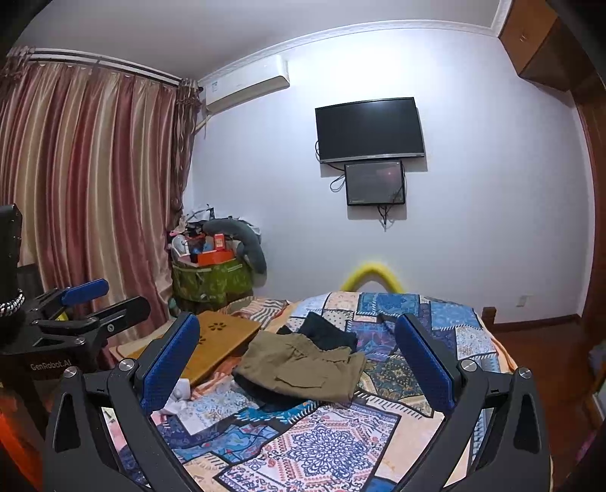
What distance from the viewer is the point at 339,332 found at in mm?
667

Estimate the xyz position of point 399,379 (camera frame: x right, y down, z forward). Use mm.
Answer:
(237, 297, 443)

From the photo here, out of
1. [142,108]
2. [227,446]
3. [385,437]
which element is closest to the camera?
[227,446]

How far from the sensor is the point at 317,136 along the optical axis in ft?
4.91

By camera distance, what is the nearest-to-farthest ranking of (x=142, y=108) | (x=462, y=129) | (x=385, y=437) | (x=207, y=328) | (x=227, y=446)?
(x=227, y=446) → (x=385, y=437) → (x=207, y=328) → (x=462, y=129) → (x=142, y=108)

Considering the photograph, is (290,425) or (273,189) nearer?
(290,425)

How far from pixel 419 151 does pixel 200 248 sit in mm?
1753

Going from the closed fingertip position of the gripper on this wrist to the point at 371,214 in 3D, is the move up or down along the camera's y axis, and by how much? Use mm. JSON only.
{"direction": "up", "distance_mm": 285}

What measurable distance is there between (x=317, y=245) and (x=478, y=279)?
4.023 feet

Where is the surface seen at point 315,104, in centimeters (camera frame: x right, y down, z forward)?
(14.1, -110.3, 150.9)

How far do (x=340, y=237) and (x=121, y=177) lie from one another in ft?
5.67

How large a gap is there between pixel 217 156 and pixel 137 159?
2.455 ft

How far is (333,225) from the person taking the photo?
164.0 centimetres

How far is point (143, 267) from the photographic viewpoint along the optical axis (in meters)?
1.52

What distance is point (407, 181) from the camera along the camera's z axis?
137.4 cm

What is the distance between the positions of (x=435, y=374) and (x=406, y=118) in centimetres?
161.3

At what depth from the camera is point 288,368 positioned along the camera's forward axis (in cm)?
50.6

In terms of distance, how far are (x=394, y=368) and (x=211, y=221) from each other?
5.680 feet

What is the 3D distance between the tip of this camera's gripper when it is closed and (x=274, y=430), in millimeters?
324

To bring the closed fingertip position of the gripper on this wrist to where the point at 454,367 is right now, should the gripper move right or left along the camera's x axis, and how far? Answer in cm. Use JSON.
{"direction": "right", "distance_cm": 5.9}

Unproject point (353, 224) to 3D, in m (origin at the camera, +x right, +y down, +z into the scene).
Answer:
(0.391, -0.183, 1.581)

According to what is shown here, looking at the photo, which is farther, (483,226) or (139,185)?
(139,185)

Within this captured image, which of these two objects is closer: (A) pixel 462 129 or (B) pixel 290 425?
(B) pixel 290 425

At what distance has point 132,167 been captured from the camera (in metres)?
1.42

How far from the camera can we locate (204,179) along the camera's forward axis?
6.733 feet

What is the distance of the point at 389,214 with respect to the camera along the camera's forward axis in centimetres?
146.5

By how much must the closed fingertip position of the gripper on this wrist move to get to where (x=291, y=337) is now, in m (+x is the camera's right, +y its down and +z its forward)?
(-0.016, 0.196, 0.471)
